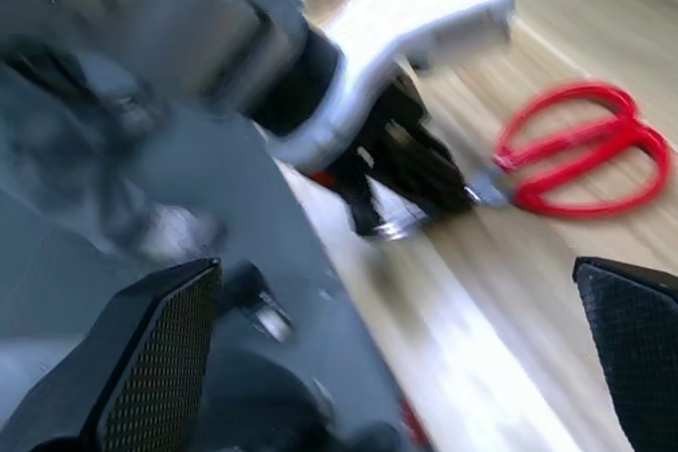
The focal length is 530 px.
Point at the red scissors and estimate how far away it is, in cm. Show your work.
Pixel: (617, 133)
Edges: (501, 136), (671, 165)
Apparent size = √((671 − 501)² + (165 − 136)²) = 172 px
True size ≈ 8.8 cm
Depth = focal length × true size ÷ apparent size = 530 × 8.8 ÷ 172 = 27.1 cm
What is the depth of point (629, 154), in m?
0.285
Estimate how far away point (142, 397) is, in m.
0.068
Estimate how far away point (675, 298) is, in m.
0.074
